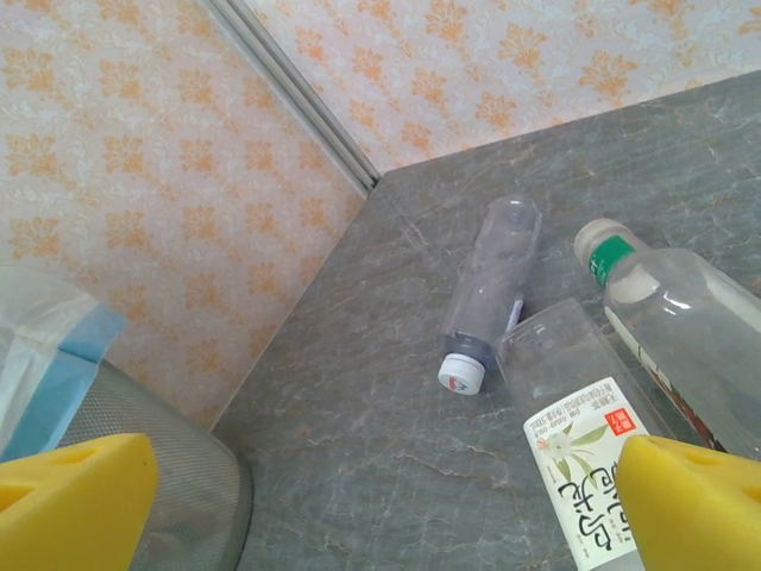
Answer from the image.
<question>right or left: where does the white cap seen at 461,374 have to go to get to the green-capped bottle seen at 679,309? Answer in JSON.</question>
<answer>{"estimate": "right"}</answer>
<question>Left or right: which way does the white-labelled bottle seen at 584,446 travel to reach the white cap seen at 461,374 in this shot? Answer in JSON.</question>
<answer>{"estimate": "left"}</answer>
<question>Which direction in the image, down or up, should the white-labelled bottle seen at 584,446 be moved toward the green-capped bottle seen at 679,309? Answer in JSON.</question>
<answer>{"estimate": "up"}</answer>
